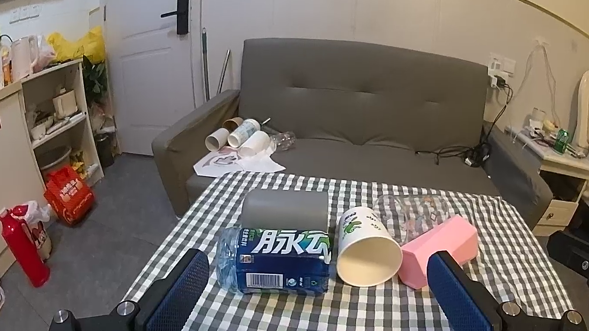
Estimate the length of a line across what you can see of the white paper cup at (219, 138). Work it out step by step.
Actual size ≈ 11.4 cm
Opposite edges: (206, 147), (229, 132)
Size in pixels = √((229 − 206)² + (147 − 132)²) = 27 px
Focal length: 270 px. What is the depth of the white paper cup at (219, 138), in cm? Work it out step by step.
Distance from the camera = focal length × actual size ÷ size in pixels = 270 × 11.4 ÷ 27 = 114.0 cm
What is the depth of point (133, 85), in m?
1.410
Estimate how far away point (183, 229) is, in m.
0.348
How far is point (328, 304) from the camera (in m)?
0.263
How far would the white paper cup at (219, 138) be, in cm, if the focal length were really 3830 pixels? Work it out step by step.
Distance from the camera = focal length × actual size ÷ size in pixels = 3830 × 11.4 ÷ 27 = 1617.1 cm
